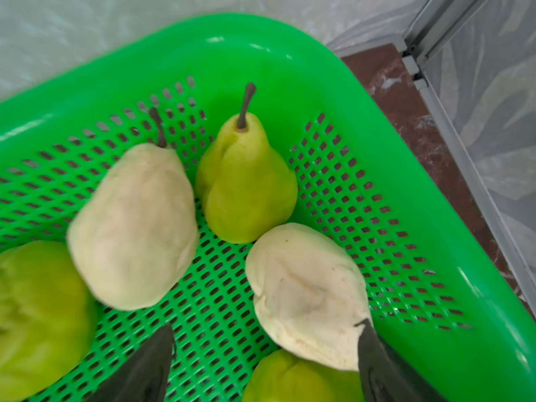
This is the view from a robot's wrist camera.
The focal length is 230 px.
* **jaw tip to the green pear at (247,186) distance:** 70mm.
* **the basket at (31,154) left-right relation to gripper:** Left.
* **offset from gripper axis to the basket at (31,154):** Left by 111mm and up by 60mm.
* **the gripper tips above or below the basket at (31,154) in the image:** Below.
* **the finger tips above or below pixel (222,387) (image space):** Above.
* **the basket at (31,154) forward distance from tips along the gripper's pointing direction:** 44mm.
